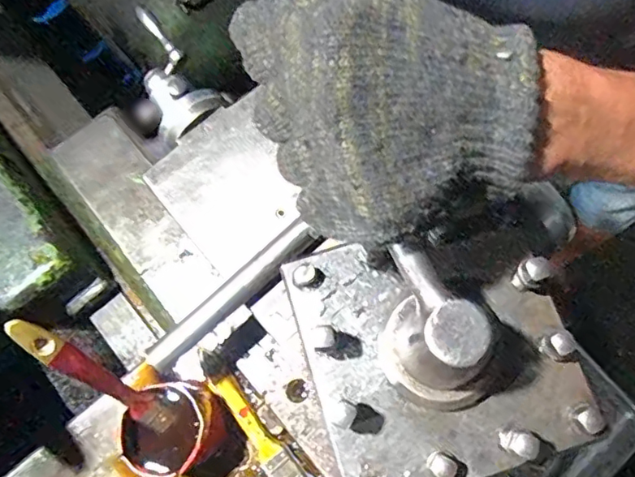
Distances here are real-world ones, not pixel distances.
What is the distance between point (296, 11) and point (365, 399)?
0.628ft

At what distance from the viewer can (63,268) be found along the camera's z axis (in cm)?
51.7

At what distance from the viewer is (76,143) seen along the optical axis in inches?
22.82

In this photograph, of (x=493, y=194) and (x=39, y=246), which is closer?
(x=493, y=194)

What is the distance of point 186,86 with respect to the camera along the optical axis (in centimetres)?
45.7

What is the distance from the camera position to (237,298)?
1.278 ft

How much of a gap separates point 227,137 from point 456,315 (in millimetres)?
274

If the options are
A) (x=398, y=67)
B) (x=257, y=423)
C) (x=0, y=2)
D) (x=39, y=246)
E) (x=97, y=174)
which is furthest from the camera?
(x=0, y=2)

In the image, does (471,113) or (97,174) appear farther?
(97,174)

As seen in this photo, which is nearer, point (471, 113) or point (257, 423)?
point (471, 113)

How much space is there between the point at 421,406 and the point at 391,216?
125 millimetres

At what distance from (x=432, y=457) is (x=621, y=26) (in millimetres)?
247

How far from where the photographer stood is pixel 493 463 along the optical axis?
272 millimetres

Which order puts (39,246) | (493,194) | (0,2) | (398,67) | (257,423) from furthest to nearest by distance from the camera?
(0,2), (39,246), (257,423), (493,194), (398,67)

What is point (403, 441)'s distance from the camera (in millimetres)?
279

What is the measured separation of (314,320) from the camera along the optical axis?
29.9 centimetres

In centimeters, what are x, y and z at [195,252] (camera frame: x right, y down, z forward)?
(-11.9, 1.4, 53.9)

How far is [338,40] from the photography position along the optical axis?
0.191 metres

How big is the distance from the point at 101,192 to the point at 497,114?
45.8cm

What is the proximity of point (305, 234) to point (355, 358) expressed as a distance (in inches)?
5.04

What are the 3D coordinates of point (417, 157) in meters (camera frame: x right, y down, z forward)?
(0.038, -0.031, 0.204)

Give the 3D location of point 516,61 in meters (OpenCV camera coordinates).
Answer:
(0.077, -0.069, 0.204)

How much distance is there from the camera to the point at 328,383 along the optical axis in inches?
11.43
